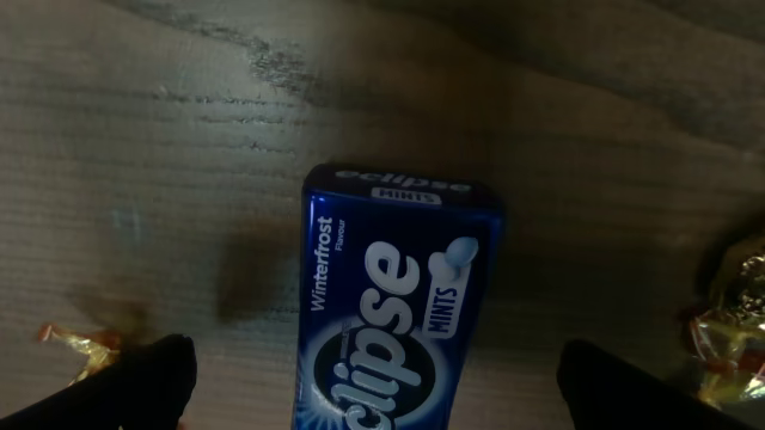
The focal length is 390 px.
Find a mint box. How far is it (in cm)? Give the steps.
Pixel: (395, 312)
Edge pixels: (300, 296), (480, 303)
Apparent size = sqrt((480 - 300)**2 + (303 - 296)**2) = 180 px
True size ~ 3.6 cm
Depth = focal length * true size / apparent size = 390 * 3.6 / 180 = 7.8 cm
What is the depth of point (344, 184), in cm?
7.8
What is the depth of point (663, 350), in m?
0.109
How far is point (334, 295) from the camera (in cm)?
7.9
